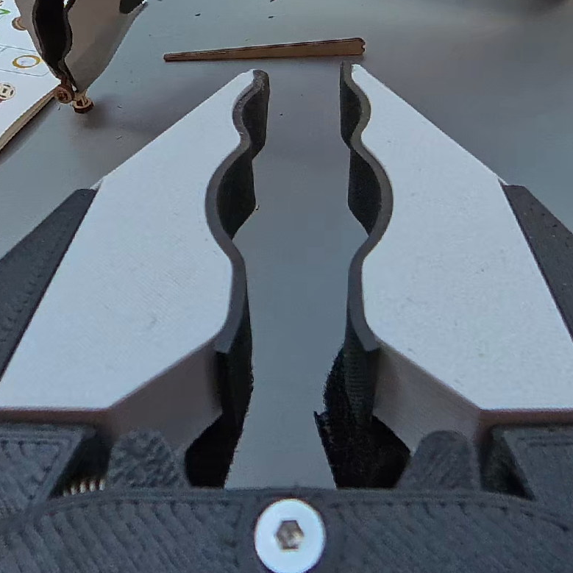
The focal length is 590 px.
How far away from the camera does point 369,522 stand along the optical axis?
0.058 metres

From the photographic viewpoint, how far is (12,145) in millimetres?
258

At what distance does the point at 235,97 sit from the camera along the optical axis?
0.371 ft

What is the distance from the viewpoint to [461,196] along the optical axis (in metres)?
0.091

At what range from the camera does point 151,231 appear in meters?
0.088

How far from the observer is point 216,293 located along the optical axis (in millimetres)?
81

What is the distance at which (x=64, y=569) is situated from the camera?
0.057m

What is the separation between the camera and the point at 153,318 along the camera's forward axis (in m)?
0.078
